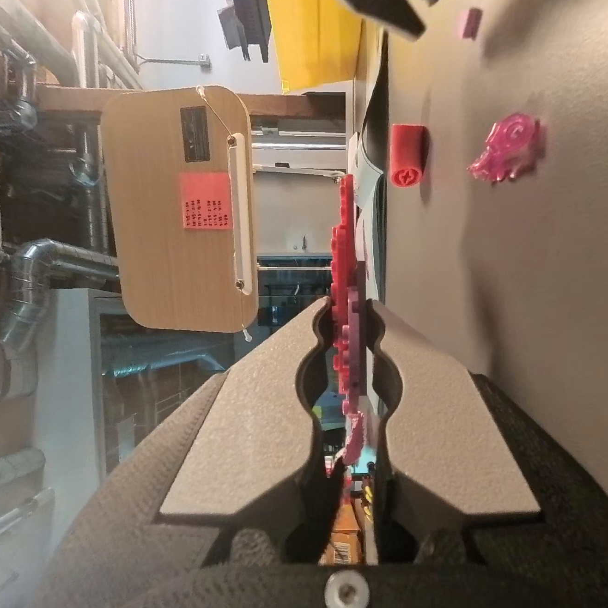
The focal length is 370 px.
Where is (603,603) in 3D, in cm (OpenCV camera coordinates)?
(4.2, 4.3, 4.3)

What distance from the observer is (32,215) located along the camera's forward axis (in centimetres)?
349.0

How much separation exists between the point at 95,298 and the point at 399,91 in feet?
10.584

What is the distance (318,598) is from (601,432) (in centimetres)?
5.7

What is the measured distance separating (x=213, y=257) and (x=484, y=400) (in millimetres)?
547

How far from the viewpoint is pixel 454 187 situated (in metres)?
0.141

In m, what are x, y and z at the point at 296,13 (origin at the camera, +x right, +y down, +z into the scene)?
(-0.002, -0.302, 0.435)

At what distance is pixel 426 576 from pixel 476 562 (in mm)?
13

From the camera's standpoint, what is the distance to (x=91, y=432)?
9.633ft

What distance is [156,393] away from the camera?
191.46 inches

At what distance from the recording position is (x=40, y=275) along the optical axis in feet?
9.371

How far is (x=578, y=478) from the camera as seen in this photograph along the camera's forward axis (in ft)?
0.198

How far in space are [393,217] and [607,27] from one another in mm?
198

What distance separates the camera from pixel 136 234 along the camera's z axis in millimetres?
632

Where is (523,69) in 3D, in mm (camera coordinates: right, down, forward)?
(56, -58, 94)

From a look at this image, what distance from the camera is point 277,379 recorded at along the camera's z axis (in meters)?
0.094

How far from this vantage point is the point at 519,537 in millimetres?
53

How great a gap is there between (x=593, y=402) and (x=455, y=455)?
0.092ft
